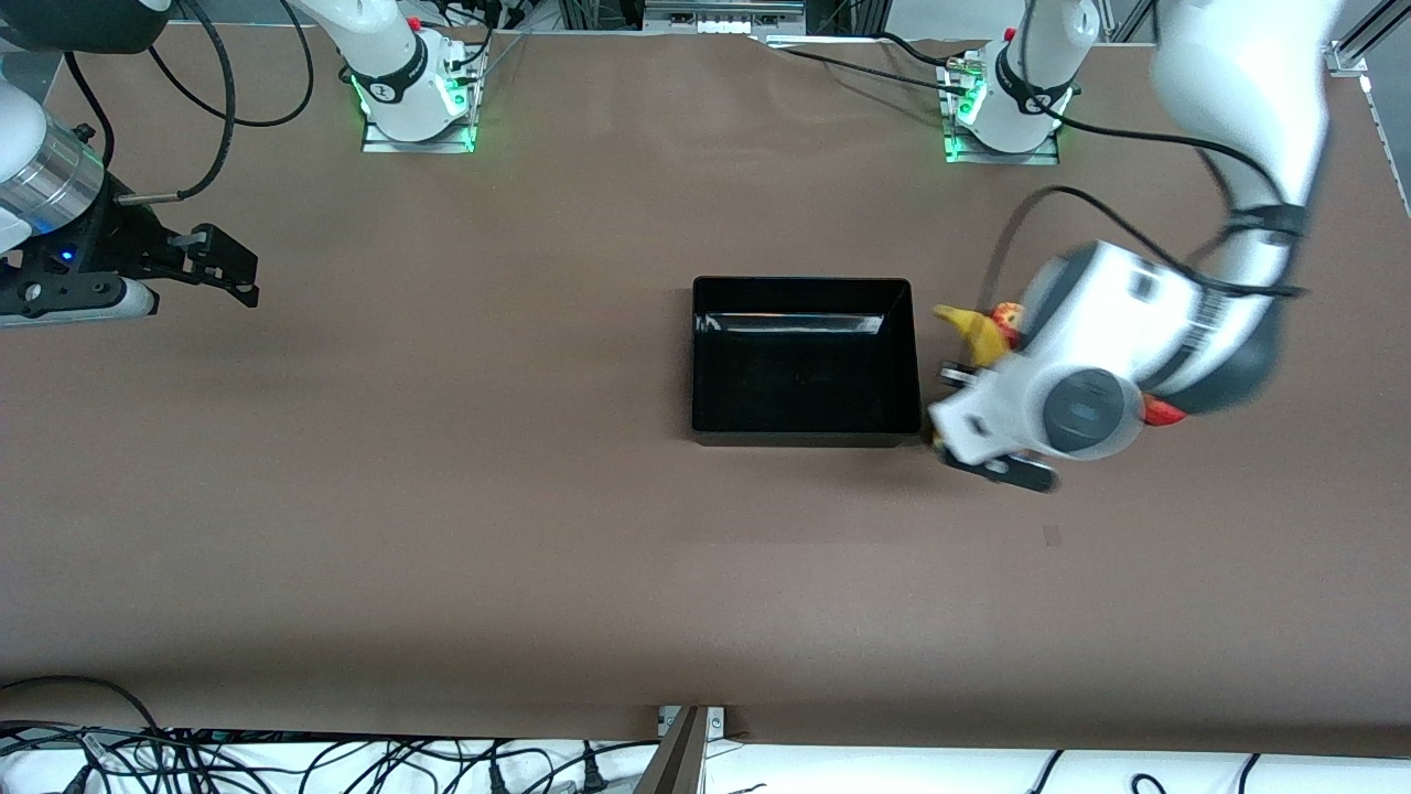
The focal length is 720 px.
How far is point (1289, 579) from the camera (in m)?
1.030
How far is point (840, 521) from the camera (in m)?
1.052
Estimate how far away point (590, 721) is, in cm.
96.2
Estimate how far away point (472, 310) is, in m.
1.162
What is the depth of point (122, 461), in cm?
108.2
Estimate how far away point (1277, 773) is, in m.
0.956
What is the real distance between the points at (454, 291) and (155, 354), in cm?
47.5
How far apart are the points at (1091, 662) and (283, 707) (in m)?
1.103
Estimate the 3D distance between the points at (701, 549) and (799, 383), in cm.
29.7
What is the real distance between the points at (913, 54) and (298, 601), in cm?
136.1
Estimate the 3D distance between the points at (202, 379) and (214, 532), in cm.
24.4
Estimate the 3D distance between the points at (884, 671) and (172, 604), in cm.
99.9
